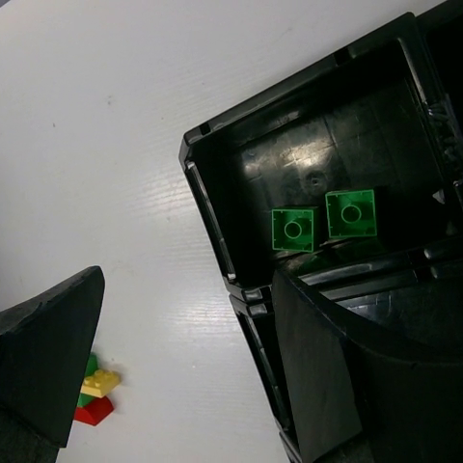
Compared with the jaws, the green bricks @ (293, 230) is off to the right.
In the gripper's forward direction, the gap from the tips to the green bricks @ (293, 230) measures 10.2 cm.
